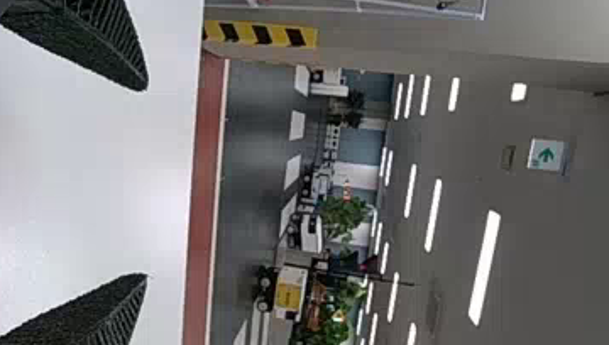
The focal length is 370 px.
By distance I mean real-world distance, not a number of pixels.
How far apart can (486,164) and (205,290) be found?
3.488 metres

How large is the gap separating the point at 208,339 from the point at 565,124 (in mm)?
3603

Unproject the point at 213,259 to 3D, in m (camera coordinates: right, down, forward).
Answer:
(-0.848, 0.816, 3.385)

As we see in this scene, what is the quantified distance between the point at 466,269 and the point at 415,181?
377.2 centimetres

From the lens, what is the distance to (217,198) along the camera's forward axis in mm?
3317

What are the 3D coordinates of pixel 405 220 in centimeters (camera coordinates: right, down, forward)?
(232.1, 111.9, 852.7)

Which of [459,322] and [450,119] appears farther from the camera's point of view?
[450,119]

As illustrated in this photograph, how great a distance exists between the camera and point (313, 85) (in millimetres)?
8938

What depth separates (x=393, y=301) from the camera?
8.274 metres

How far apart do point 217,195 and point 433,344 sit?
4198 mm

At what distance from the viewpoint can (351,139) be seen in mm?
13708

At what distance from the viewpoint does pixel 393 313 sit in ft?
27.001

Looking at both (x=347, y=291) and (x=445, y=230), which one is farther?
(x=347, y=291)

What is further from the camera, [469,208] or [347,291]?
[347,291]

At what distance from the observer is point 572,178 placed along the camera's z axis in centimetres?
273.8

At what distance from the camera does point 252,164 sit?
14.543 ft

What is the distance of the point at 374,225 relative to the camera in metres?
12.440

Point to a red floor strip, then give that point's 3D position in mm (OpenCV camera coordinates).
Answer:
(203, 149), at (-803, -182, 2903)
